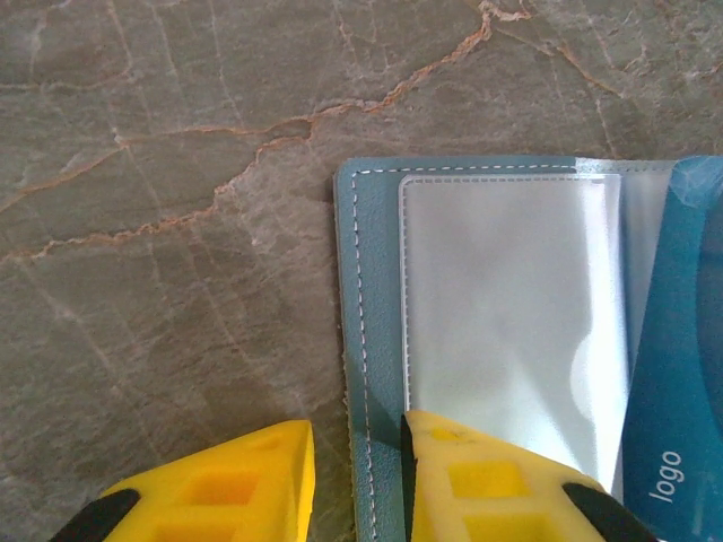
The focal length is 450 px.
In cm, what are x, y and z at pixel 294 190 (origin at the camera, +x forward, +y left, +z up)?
(9.3, 1.3, 1.7)

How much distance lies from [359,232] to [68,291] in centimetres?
5.7

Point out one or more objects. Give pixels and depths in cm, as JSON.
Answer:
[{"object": "blue card", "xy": [679, 373], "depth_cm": 10.1}]

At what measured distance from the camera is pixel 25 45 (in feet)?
0.262

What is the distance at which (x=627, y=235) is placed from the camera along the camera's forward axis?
11.0cm

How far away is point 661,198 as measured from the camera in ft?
0.370

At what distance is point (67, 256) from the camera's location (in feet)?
0.266

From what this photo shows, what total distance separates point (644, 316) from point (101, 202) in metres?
0.124

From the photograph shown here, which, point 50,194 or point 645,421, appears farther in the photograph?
point 645,421

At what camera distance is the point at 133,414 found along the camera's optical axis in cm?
8.4

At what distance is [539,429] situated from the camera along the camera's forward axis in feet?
0.338

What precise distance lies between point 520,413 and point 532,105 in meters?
0.075

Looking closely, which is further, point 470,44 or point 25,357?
point 470,44

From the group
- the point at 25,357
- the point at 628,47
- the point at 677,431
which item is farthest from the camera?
the point at 628,47

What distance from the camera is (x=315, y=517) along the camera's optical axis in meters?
0.093

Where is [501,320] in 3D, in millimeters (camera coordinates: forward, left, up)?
(100, -33, -11)

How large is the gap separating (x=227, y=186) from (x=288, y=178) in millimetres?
13

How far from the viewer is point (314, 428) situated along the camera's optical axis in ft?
0.299
